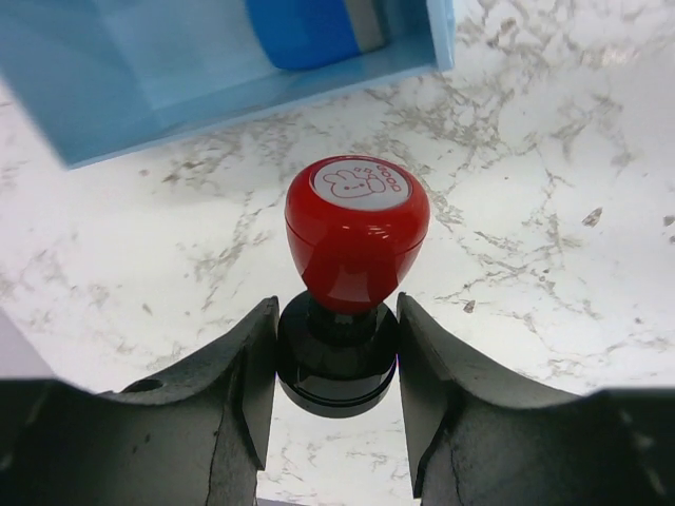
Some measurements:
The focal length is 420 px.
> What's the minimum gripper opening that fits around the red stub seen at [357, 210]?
Just about 3.3 centimeters.
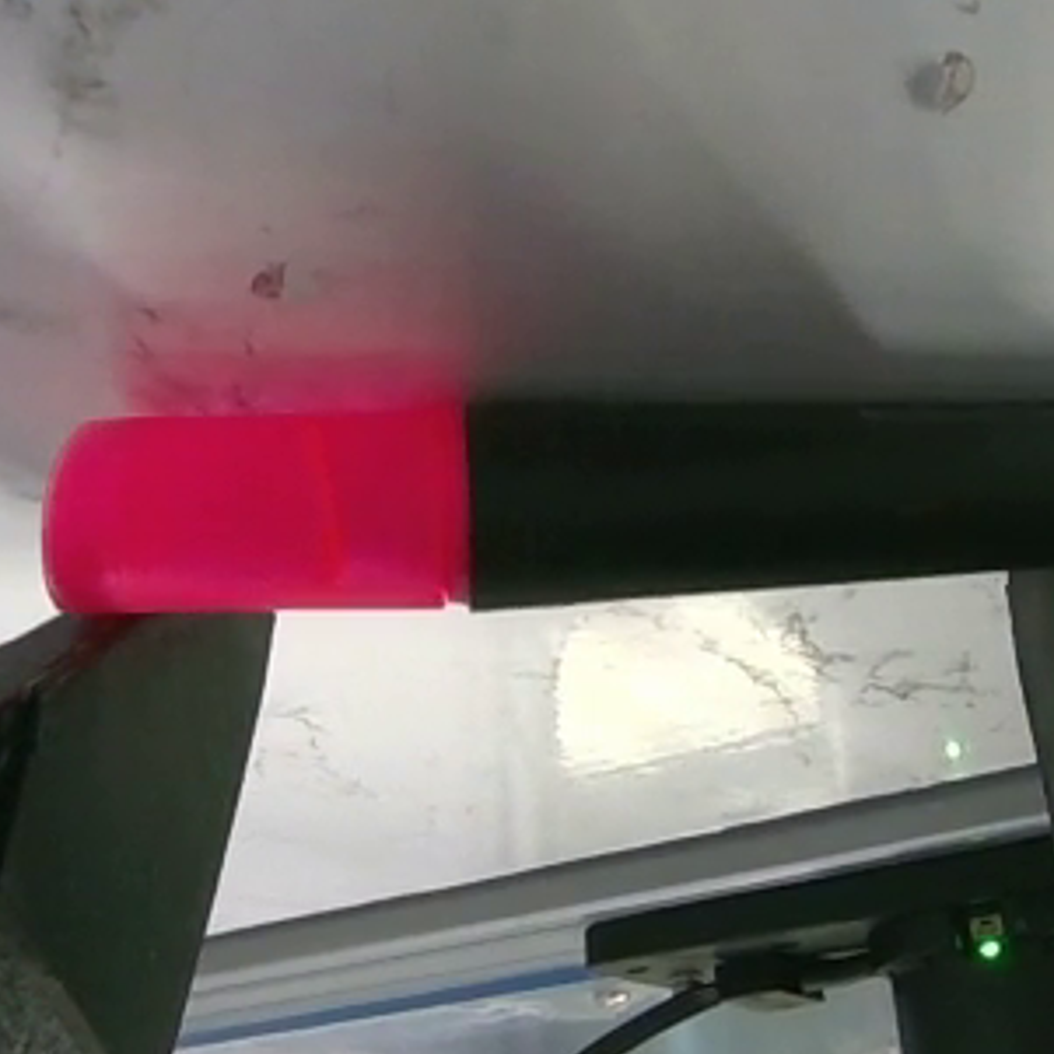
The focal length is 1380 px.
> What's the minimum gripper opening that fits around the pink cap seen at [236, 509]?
Just about 1.6 centimeters.
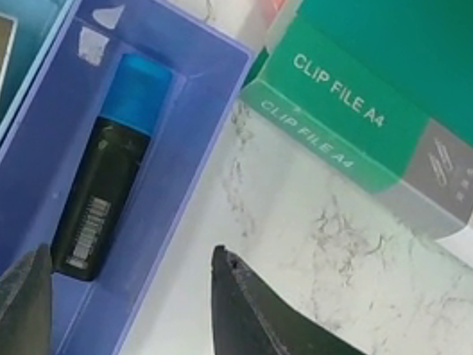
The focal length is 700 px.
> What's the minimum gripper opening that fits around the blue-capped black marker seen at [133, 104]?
Just about 2.4 centimeters.
